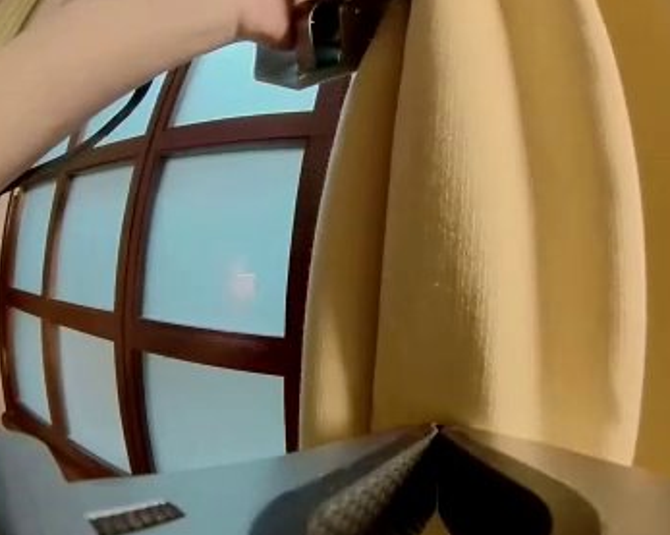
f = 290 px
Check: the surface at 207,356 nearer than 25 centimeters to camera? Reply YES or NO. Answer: NO
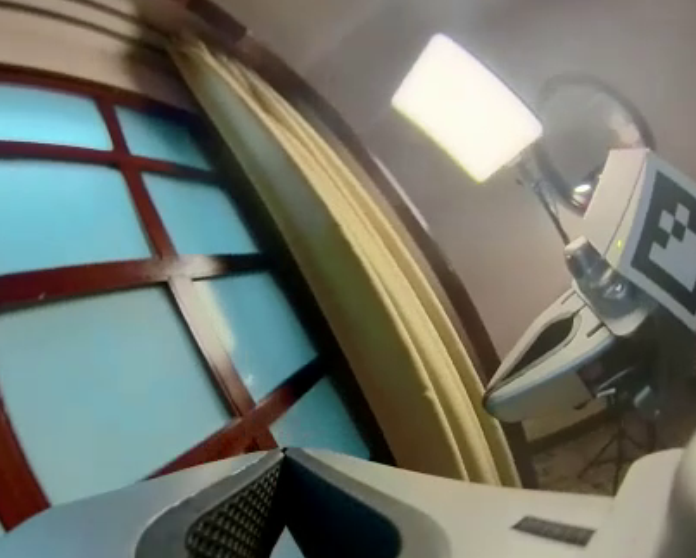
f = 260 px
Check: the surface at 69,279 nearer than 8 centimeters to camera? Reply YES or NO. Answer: NO
